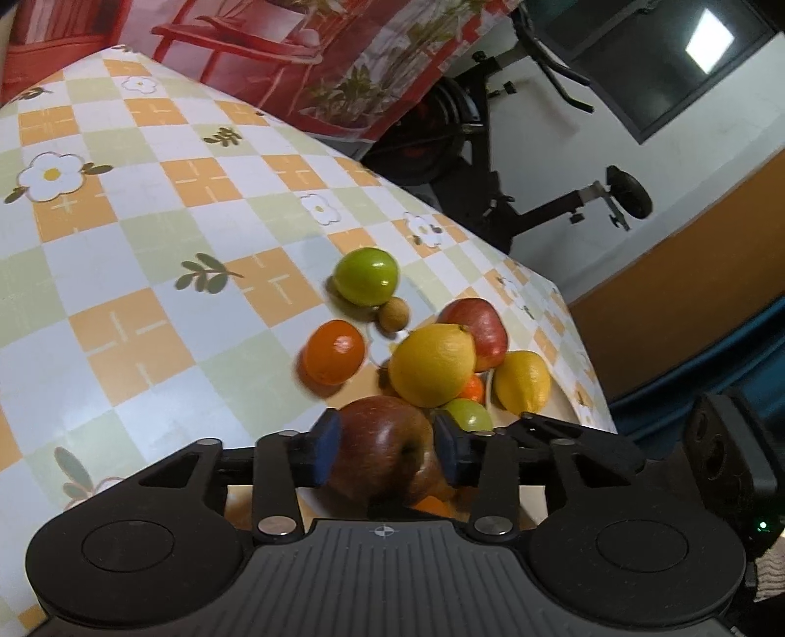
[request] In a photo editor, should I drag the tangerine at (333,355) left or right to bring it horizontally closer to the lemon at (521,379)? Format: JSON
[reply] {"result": "right"}
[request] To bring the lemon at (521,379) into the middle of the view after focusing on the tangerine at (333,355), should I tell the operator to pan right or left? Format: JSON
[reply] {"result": "right"}
